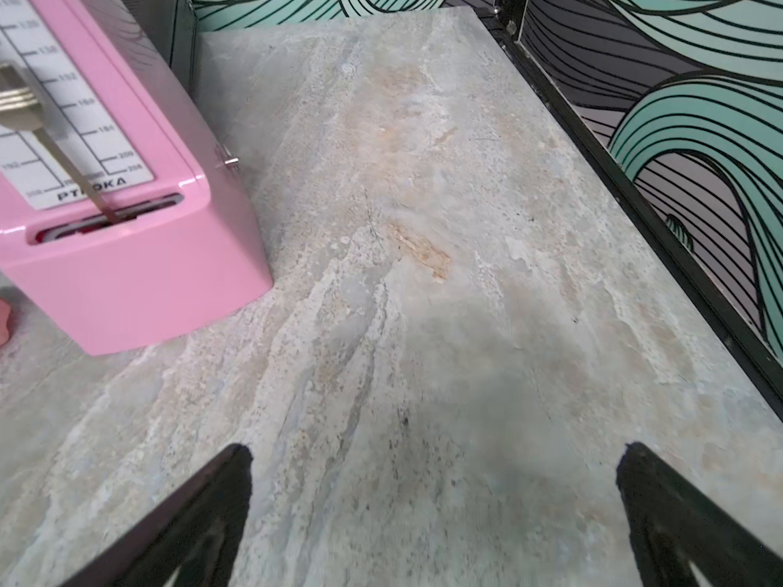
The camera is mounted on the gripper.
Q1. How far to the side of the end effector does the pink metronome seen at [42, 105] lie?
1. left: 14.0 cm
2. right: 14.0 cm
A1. 1. left: 14.0 cm

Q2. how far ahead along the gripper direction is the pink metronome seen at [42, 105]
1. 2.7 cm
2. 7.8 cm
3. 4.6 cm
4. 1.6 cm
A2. 2. 7.8 cm

